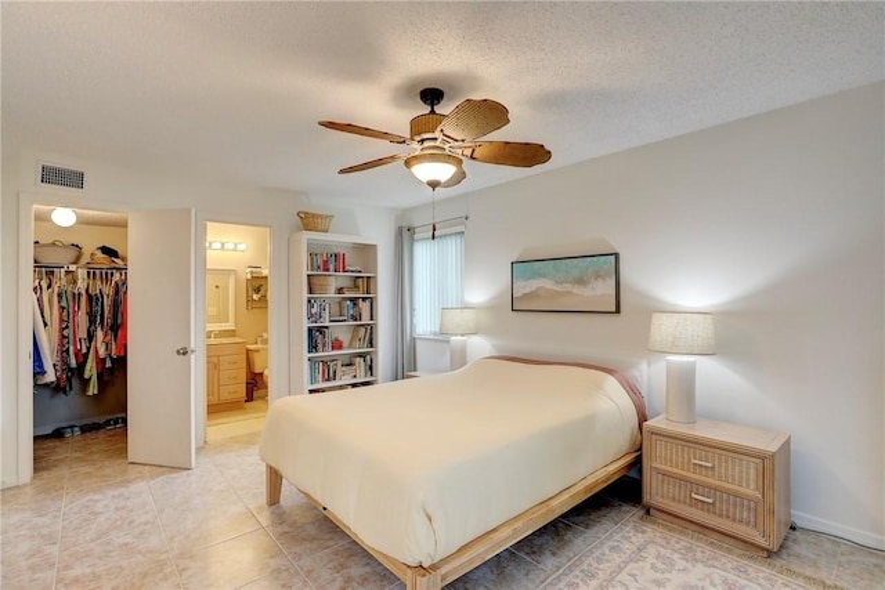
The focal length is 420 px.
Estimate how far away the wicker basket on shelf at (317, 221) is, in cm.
428.9
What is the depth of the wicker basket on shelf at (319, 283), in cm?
443.4
